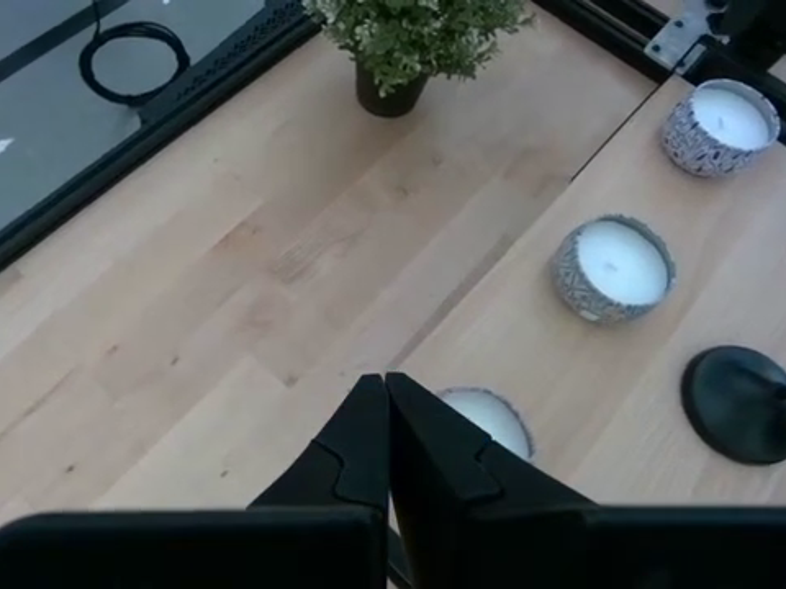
**Question:** Planning a pinch grasp on the white candle at <621, 259>: how wide is it, in inches? Return JSON.
**Answer:** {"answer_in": 2.2}

**Question:** distance camera the white candle at <621, 259>
Use inches. Return JSON.
**Answer:** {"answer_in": 12.0}

